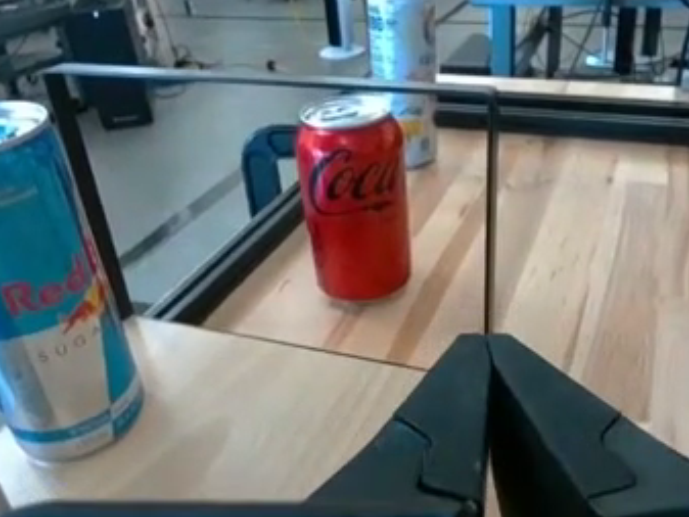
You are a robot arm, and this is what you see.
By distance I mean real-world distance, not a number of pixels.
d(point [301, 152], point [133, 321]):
0.133 meters
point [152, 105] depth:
3.711 meters
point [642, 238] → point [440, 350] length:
0.193 meters
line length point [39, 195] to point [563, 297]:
0.306 meters
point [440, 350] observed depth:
0.388 meters
